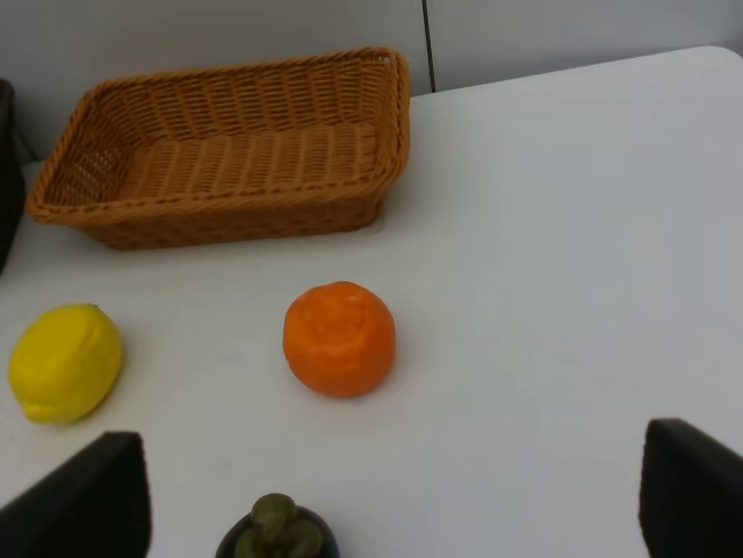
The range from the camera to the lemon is 43.8 centimeters.
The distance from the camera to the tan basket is 49.8 centimeters.
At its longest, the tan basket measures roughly 29.0 centimeters.
